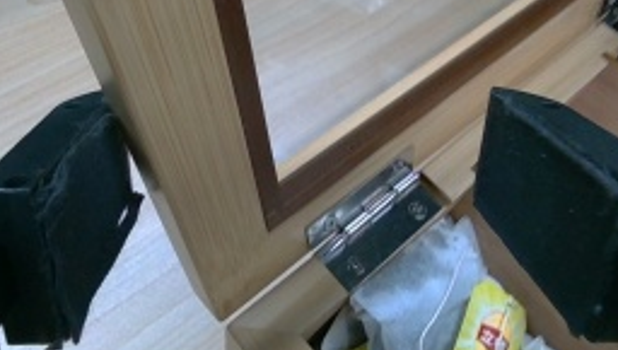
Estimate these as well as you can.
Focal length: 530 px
If I drew a straight line from the point at x=616, y=100 to the point at x=25, y=117, how long would it be, in mm? A rough figure will do. Tell me briefly. Around 230 millimetres.
Do you think the point at x=25, y=117 or the point at x=322, y=232 is closer to the camera? Answer in a sentence. The point at x=322, y=232 is closer.
Camera-to-point at x=252, y=175 range, in mm? A rough figure will do. Tell me briefly. Looks like 103 millimetres.
